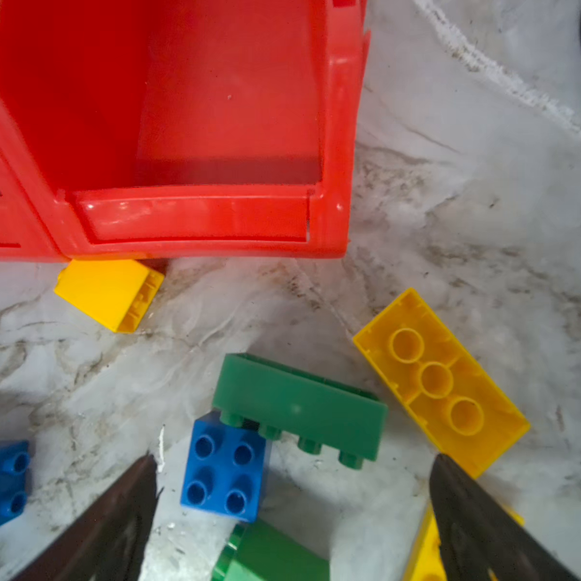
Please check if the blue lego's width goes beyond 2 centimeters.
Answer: yes
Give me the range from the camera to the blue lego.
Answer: 13 centimeters
